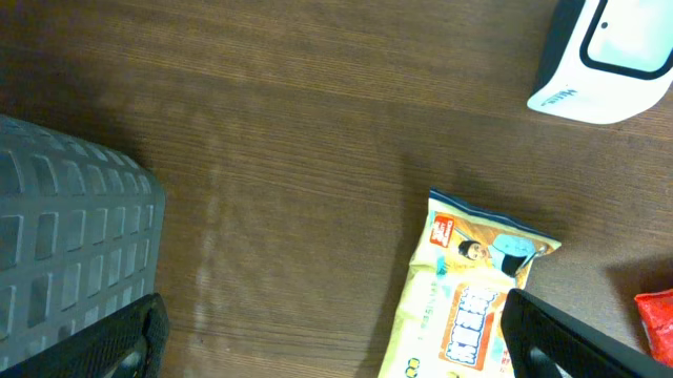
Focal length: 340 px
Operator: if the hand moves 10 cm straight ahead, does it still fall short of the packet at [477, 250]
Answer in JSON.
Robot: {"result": true}
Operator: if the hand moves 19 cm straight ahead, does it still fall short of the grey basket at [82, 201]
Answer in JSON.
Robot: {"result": false}
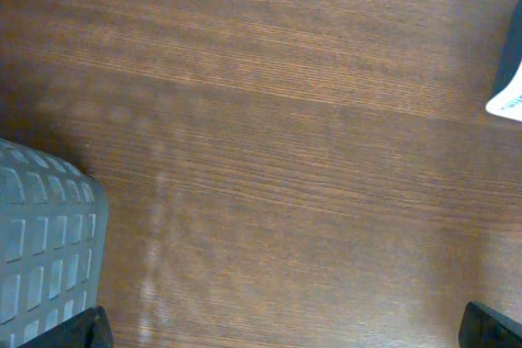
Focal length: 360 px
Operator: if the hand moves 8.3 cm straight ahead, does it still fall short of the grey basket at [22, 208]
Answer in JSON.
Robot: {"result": true}
